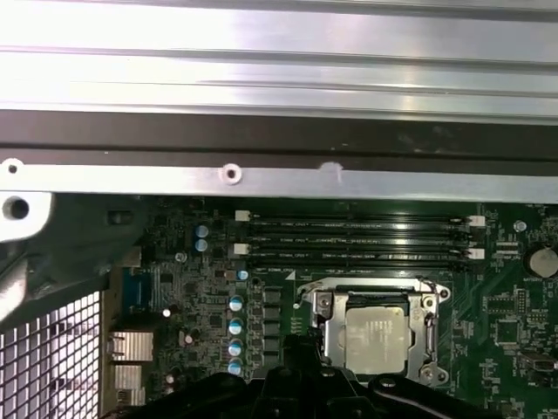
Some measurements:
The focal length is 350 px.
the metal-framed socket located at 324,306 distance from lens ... 8.8 inches
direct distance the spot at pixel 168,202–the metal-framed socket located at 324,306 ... 4.8 inches
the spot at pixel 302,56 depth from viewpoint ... 10.0 inches
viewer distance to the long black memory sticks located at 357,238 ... 9.1 inches
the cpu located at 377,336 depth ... 8.8 inches
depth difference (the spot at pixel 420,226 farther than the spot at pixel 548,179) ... 5.9 inches
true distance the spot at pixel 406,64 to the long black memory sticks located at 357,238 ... 5.4 inches
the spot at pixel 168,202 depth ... 9.0 inches
